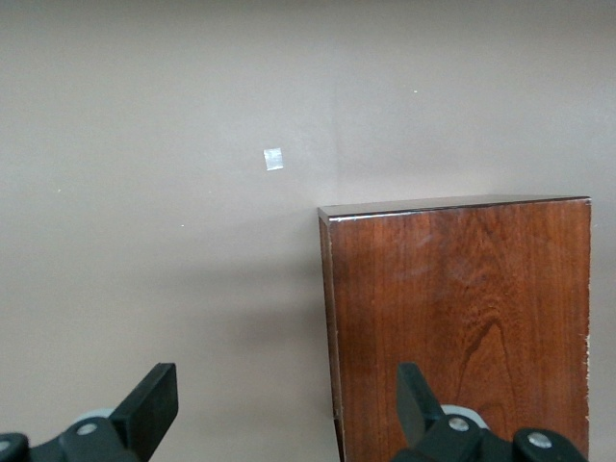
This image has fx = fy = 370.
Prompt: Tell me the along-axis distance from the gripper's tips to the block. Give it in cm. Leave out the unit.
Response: 20.2

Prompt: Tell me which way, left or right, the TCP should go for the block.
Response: right

